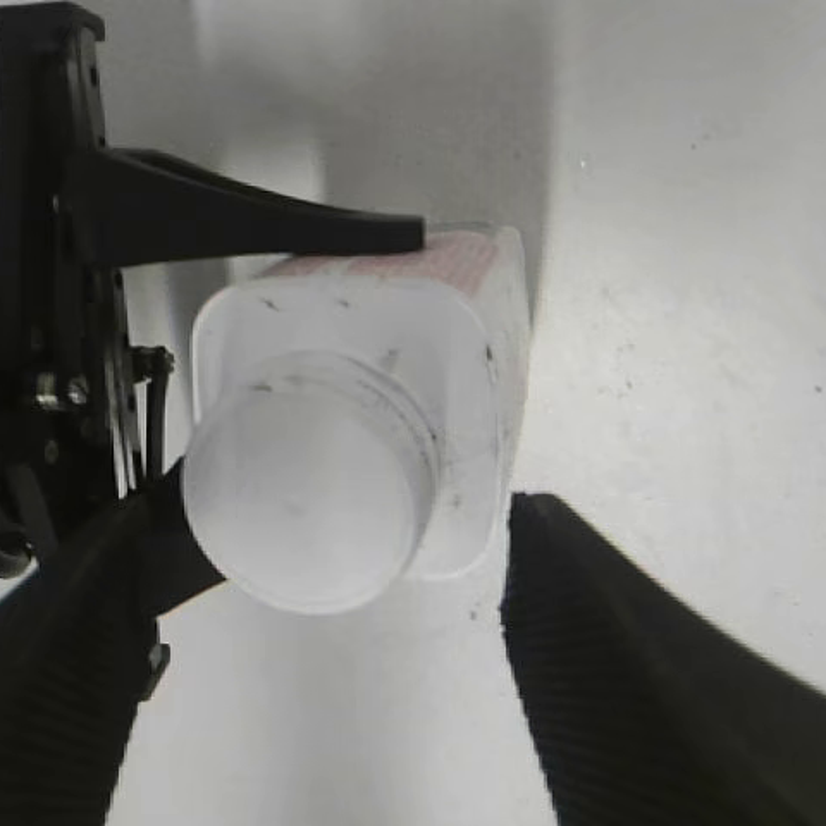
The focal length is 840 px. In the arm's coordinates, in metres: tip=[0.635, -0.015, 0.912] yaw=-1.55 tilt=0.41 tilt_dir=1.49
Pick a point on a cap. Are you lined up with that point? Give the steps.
Cap: pixel (302, 501)
Where the gripper would land: (329, 558)
Offset right in the image ≈ -0.004 m
Offset up in the image ≈ 0.008 m
Image right, in the arm's axes = (cos(yaw), sin(yaw)) = (cos(-1.55), sin(-1.55)) = (0.021, -1.000)
Image up, in the arm's axes = (-sin(yaw), cos(yaw)) = (1.000, 0.021)
Move = offset right × image right + offset up × image up = -0.004 × (0.021, -1.000) + 0.008 × (1.000, 0.021) = (0.008, 0.004) m
New position = tip + move = (0.635, -0.015) + (0.008, 0.004) = (0.643, -0.011) m
Length of the move = √(0.008² + 0.004²) = 0.009 m
Lined up (within 0.02 m)? 0.009 < 0.02, so yes
